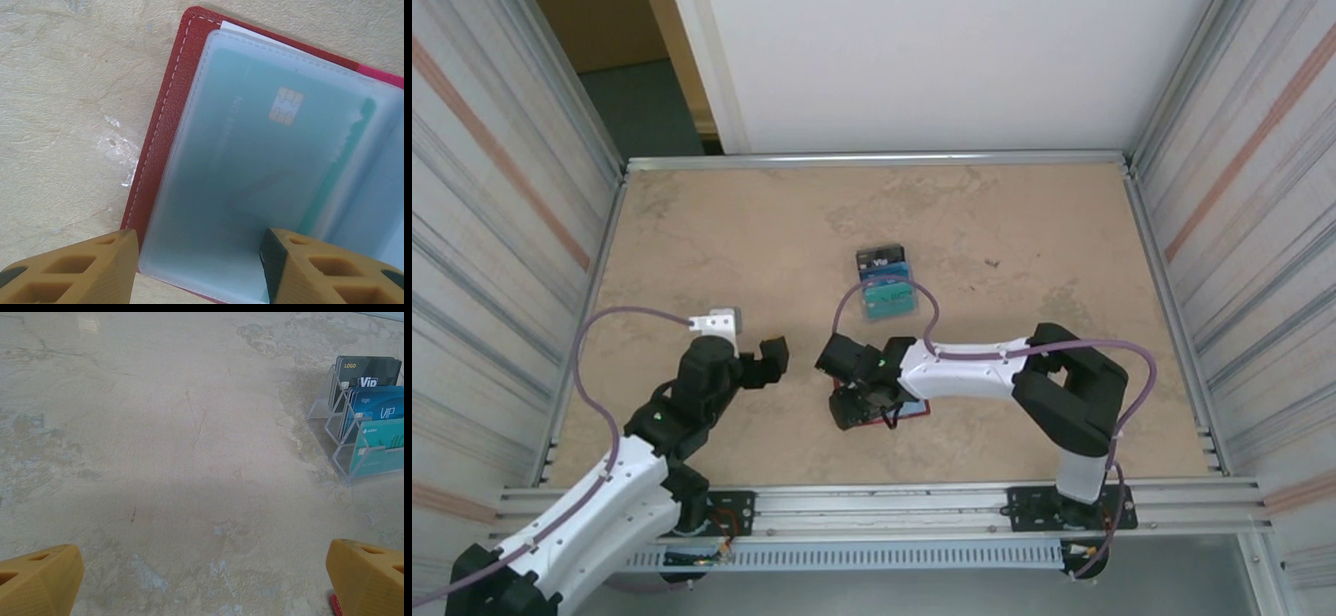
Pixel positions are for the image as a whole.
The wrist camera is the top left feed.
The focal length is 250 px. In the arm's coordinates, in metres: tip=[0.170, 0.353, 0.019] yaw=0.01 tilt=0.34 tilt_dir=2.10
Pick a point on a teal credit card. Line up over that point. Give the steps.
Teal credit card: at (271, 158)
Going straight down, the gripper lands at: (203, 239)
Gap right in the picture ≈ 0.023 m
Gap up in the picture ≈ 0.032 m
Picture right, in the arm's axes = (cos(yaw), sin(yaw)) = (cos(0.01), sin(0.01)) = (1.000, 0.010)
Picture up, in the arm's axes = (-sin(yaw), cos(yaw)) = (-0.010, 1.000)
Move = gap right · picture right + gap up · picture up = 0.023 · (1.000, 0.010) + 0.032 · (-0.010, 1.000) = (0.023, 0.032) m
New position = tip + move = (0.170, 0.353) + (0.023, 0.032) = (0.193, 0.385) m
Distance to move = √(0.023² + 0.032²) = 0.039 m
Lined up already (within 0.02 m)? 0.039 ≥ 0.02, so no
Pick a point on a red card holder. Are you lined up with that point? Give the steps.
Red card holder: at (165, 120)
Going straight down, the gripper lands at: (203, 239)
Gap right in the picture ≈ -0.015 m
Gap up in the picture ≈ 0.044 m
Picture right, in the arm's axes = (cos(yaw), sin(yaw)) = (cos(0.01), sin(0.01)) = (1.000, 0.010)
Picture up, in the arm's axes = (-sin(yaw), cos(yaw)) = (-0.010, 1.000)
Move = gap right · picture right + gap up · picture up = -0.015 · (1.000, 0.010) + 0.044 · (-0.010, 1.000) = (-0.015, 0.044) m
New position = tip + move = (0.170, 0.353) + (-0.015, 0.044) = (0.155, 0.397) m
Distance to move = √((-0.015)² + 0.044²) = 0.046 m
Lined up (within 0.02 m)? 0.046 ≥ 0.02, so no
